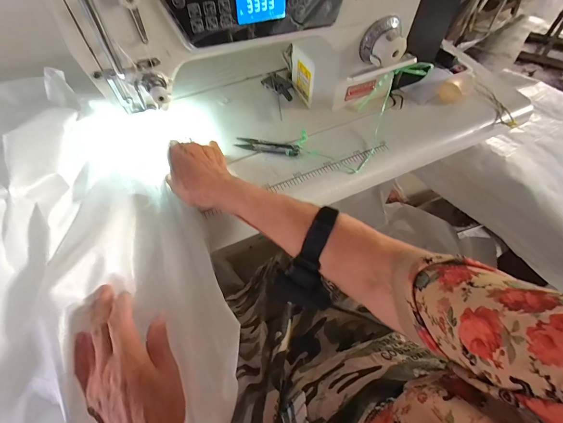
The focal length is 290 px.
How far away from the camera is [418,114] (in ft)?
1.552

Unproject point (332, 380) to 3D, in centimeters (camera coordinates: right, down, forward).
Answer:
(6.3, 20.7, 36.1)

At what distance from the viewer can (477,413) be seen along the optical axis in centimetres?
19.7

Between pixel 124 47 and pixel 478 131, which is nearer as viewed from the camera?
pixel 124 47

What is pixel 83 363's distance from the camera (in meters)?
0.279

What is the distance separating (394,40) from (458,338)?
0.361m

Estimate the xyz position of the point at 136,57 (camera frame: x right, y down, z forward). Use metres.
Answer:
(-0.154, -0.164, 0.313)

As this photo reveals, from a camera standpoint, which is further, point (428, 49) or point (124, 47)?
point (428, 49)

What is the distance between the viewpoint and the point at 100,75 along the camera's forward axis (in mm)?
315

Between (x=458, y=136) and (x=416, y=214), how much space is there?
1.457ft

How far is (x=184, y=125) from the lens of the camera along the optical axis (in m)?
0.463

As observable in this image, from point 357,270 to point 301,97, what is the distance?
12.76 inches

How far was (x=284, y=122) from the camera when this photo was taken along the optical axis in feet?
1.526

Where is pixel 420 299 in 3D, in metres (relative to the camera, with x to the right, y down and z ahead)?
(0.117, 0.074, 0.247)

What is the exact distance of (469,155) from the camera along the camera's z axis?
637 mm

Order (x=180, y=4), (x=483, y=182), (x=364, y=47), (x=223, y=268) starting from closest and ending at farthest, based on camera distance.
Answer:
(x=180, y=4) → (x=364, y=47) → (x=483, y=182) → (x=223, y=268)

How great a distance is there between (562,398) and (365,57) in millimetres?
407

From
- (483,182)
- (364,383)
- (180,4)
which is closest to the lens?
(180,4)

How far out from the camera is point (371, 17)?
38.2 cm

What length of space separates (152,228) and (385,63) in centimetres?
37.7

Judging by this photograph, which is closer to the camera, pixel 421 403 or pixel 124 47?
pixel 421 403

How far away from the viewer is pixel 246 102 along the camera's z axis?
49.2 cm

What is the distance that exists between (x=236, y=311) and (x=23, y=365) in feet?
1.429
